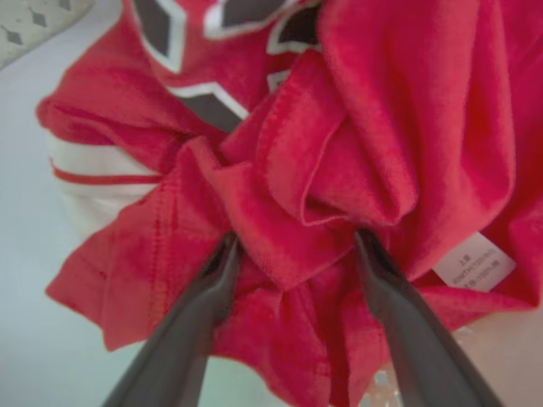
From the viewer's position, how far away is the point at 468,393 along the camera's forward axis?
47mm

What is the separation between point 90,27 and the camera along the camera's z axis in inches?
4.93

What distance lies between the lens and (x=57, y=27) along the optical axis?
0.403 ft

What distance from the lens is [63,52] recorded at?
0.123 metres

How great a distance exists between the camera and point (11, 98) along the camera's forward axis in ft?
0.389

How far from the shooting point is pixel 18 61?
11.9 cm

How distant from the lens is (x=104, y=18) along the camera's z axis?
12.6cm

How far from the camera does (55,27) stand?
0.123 metres

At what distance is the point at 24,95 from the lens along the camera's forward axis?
120 millimetres
